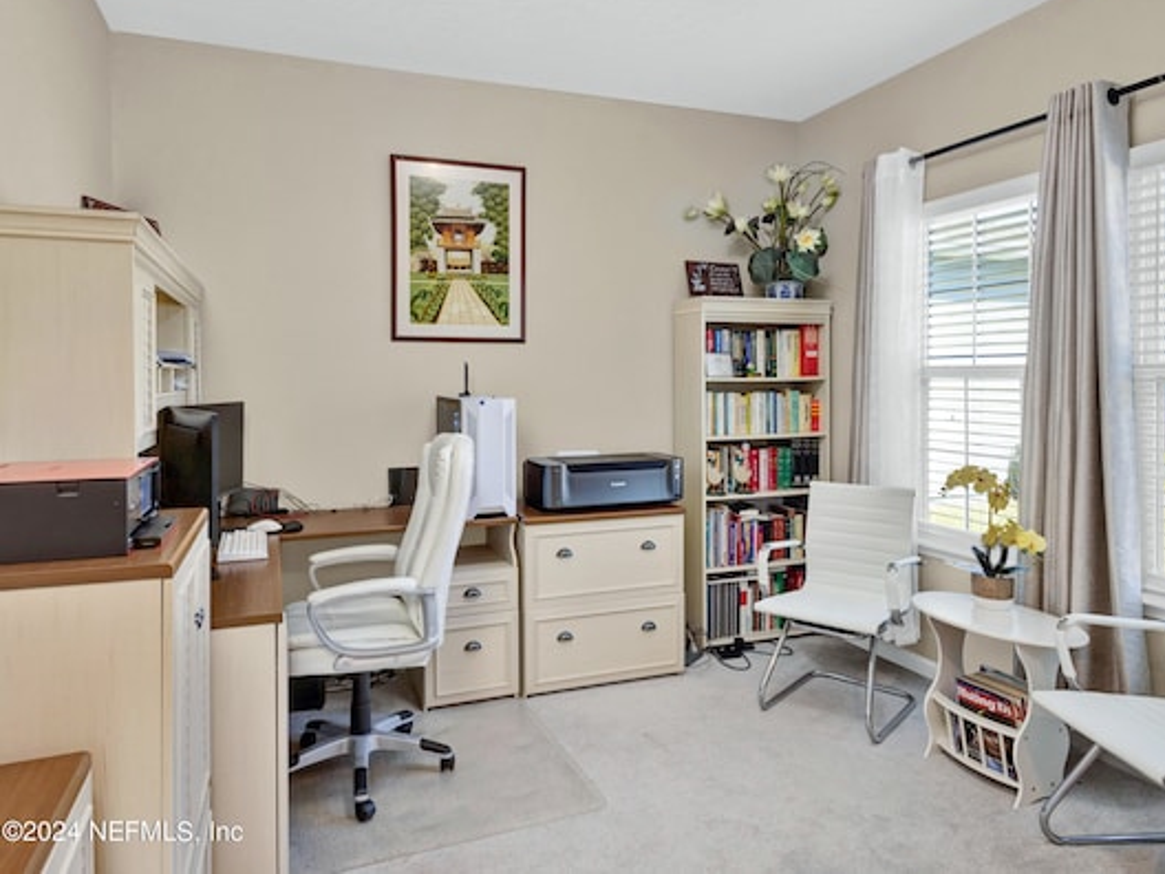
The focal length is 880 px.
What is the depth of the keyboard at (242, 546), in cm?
291.4
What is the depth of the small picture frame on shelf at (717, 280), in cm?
453.9
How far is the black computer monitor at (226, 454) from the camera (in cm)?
334.6
